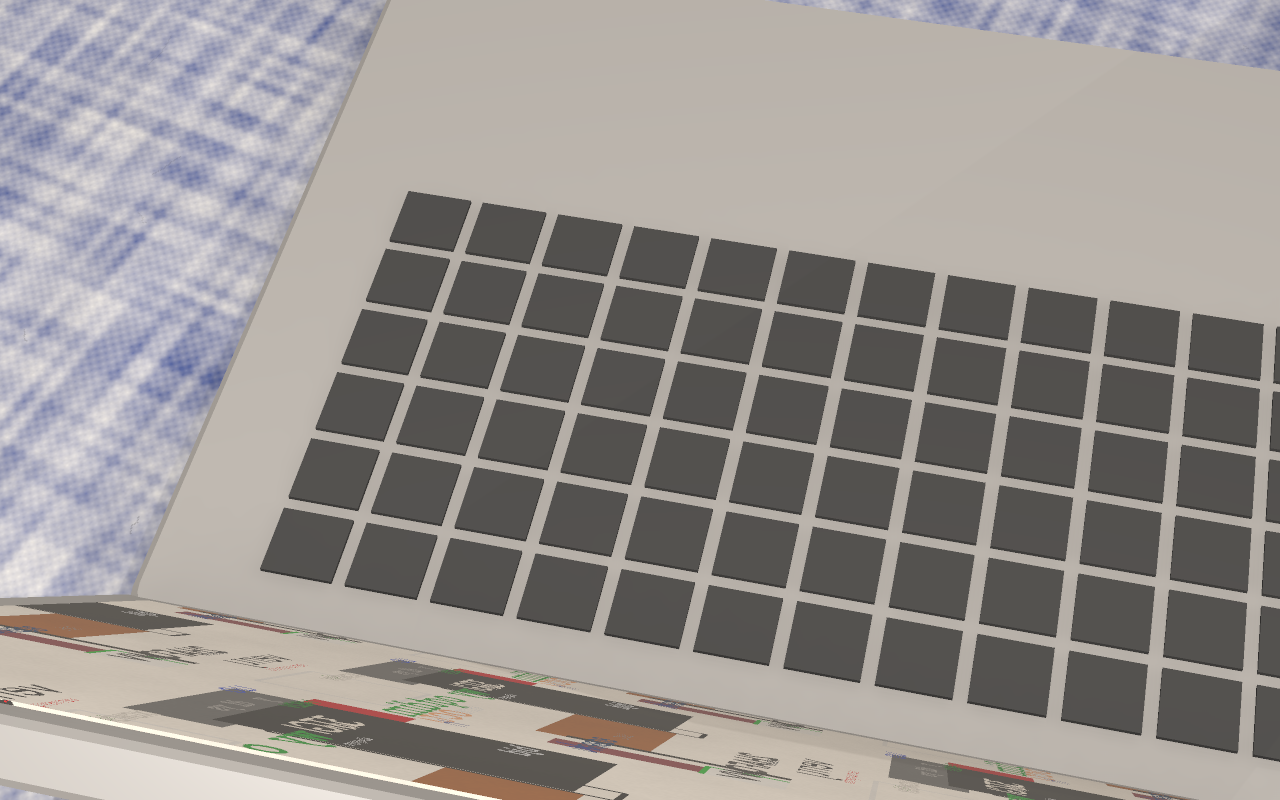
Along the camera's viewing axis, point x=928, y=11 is 21.7 inches out.
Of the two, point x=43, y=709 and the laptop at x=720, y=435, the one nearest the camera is point x=43, y=709.
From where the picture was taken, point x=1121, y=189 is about 19.5 inches away.
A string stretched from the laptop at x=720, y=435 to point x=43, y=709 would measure 9.2 inches.
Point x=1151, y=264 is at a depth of 19.0 inches.
